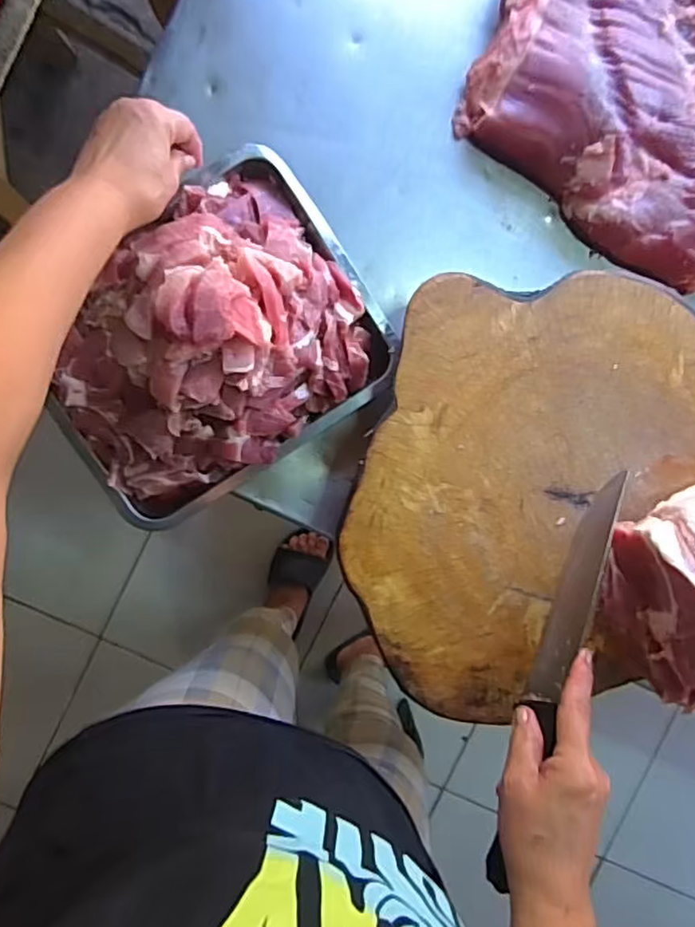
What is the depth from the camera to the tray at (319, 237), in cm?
53.8
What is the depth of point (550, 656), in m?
0.48
